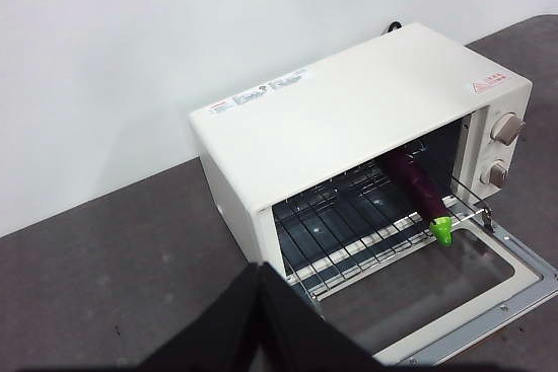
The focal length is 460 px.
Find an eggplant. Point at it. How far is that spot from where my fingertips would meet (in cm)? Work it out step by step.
Where the fingertips would meet: pixel (261, 295), depth ≈ 12.3 cm
Eggplant: pixel (398, 163), depth ≈ 58.6 cm
Ahead = object depth - fingertip depth = 58.6 - 12.3 = 46.3 cm
Right of the fingertips ≈ 17.7 cm
Down from the fingertips ≈ -5.7 cm
Distance = √(ahead² + right² + down²) = √(46.3² + 17.7² + (-5.7)²) = 49.9 cm
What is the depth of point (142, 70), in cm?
73.1
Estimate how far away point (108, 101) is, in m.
0.738
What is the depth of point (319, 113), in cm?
55.2
